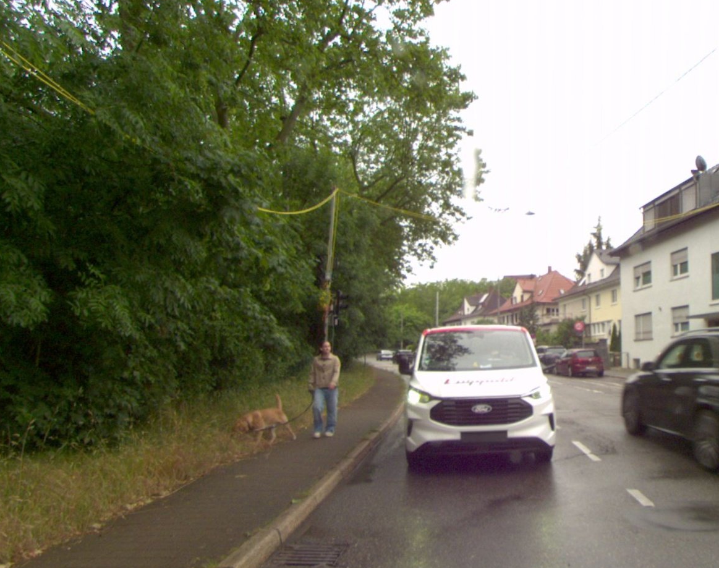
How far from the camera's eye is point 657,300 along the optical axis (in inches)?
1117

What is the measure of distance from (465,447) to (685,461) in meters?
3.47

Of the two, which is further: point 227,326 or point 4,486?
point 227,326

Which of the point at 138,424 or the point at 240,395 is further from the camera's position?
the point at 240,395

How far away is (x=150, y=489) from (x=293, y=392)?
6.79 m

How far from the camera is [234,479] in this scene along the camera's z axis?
7.24m

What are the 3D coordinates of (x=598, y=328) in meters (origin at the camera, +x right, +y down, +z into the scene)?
(23.11, 4.09, 50.78)

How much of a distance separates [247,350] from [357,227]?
863 cm

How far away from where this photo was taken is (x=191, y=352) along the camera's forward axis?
35.1ft

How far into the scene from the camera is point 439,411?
662 cm

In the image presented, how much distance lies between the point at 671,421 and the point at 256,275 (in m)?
5.85

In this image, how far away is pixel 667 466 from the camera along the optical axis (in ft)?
22.1

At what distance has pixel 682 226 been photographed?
85.2ft

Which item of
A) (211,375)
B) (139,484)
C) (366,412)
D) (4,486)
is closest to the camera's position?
(4,486)

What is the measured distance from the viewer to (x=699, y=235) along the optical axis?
80.1 feet

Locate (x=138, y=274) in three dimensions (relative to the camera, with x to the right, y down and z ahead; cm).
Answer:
(-234, -5, 720)

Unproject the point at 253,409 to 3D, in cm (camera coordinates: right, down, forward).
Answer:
(-171, 222, 1035)

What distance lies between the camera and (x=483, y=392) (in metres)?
6.78

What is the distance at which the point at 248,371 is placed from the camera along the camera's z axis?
470 inches

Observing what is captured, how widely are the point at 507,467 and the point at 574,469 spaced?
0.91 m

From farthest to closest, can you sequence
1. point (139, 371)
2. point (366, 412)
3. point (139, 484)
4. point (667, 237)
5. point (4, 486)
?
point (667, 237), point (366, 412), point (139, 371), point (139, 484), point (4, 486)

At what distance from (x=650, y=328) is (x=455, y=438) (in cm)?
2752

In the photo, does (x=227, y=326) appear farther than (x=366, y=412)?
No
